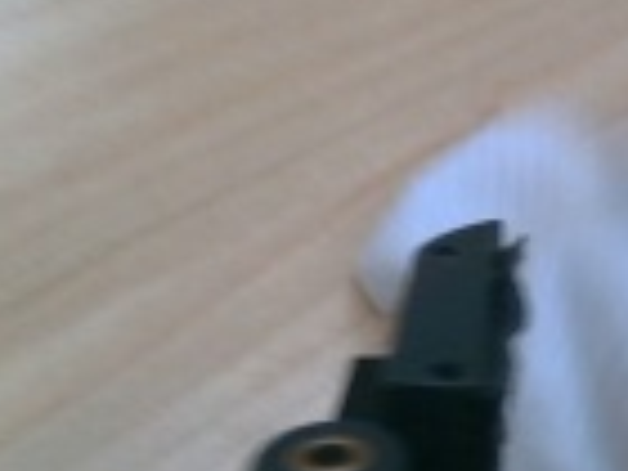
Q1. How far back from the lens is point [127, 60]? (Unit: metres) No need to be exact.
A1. Estimated at 0.21 metres.

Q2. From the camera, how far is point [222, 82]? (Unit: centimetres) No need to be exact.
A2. That's 21 centimetres.

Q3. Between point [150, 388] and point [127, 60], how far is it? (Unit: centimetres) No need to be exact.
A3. Just about 7 centimetres.

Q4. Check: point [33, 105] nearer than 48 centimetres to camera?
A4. Yes.

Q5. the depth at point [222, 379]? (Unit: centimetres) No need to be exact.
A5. Looks like 17 centimetres.

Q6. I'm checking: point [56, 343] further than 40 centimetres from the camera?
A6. No.

